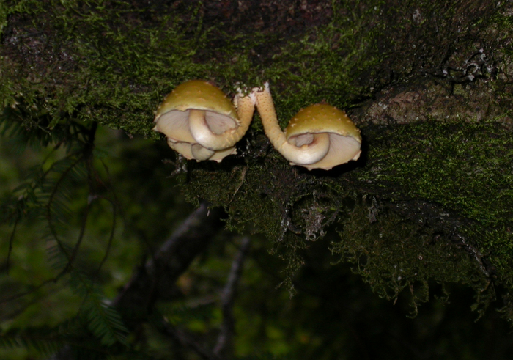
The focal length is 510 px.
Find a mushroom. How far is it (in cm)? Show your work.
Pixel: (310, 134)
Opposite edges: (257, 109), (358, 153)
Apparent span = √((358 - 257)² + (153 - 109)²) = 110 px
Physical span ≈ 7.2 cm
Distance from the camera = focal length · physical span / apparent span = 510 · 7.2 / 110 = 33.4 cm
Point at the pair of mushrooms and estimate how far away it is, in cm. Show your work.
Pixel: (229, 122)
Opposite edges: (157, 112), (360, 141)
Apparent span = √((360 - 157)² + (141 - 112)²) = 205 px
Physical span ≈ 13.4 cm
Distance from the camera = focal length · physical span / apparent span = 510 · 13.4 / 205 = 33.3 cm
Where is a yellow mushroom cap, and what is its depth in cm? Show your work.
Pixel: (195, 101)
Opposite edges: (155, 116), (232, 105)
Apparent span = √((232 - 155)² + (116 - 105)²) = 78 px
Physical span ≈ 4.6 cm
Distance from the camera = focal length · physical span / apparent span = 510 · 4.6 / 78 = 30.1 cm
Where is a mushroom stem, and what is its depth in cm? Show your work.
Pixel: (279, 137)
Opposite edges: (251, 94), (316, 161)
Apparent span = √((316 - 251)² + (161 - 94)²) = 93 px
Physical span ≈ 6.2 cm
Distance from the camera = focal length · physical span / apparent span = 510 · 6.2 / 93 = 34.0 cm
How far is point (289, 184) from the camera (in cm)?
42.1
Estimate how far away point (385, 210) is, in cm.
45.4
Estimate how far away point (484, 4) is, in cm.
32.7
